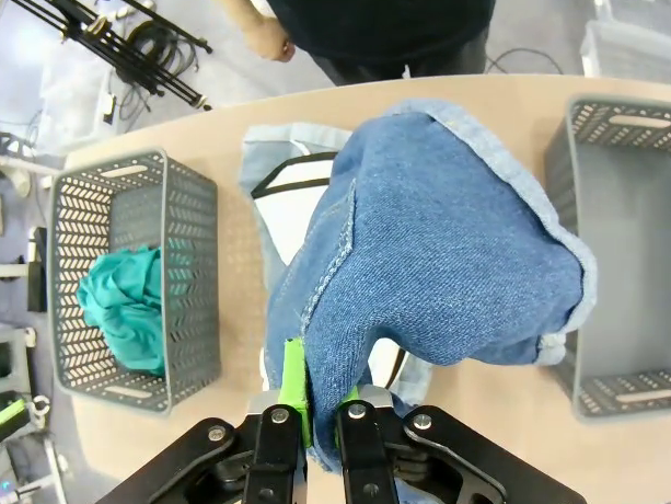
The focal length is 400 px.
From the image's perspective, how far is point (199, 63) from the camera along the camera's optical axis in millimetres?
1568

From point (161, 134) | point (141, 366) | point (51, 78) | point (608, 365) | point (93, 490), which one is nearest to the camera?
point (608, 365)

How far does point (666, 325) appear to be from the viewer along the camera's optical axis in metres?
0.368

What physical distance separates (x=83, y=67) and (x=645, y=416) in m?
2.441

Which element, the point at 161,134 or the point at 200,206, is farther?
the point at 161,134

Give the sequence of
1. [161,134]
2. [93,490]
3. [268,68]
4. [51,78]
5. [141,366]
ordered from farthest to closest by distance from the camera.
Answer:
[51,78] → [93,490] → [268,68] → [161,134] → [141,366]

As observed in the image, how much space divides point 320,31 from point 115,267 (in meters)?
0.450

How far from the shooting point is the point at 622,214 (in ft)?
1.283

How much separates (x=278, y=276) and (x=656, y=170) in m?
0.496

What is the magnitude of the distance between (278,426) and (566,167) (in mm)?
352

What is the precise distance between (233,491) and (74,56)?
8.043 ft

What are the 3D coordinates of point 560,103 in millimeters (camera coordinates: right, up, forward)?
(280, 188, 419)

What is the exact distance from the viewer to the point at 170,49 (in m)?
1.600

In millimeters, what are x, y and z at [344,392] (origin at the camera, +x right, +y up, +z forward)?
(3, -44, 121)

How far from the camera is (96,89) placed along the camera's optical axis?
5.381ft

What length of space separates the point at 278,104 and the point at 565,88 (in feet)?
1.240

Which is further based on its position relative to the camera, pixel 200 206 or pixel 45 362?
pixel 45 362

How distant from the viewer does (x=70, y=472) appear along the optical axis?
165.0 centimetres

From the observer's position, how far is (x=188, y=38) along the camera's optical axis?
1386 mm

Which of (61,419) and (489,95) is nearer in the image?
(489,95)

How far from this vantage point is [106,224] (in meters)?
0.560

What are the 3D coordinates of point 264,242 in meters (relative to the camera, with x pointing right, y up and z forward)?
(-0.087, 0.012, 0.481)

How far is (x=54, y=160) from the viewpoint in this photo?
1748 mm
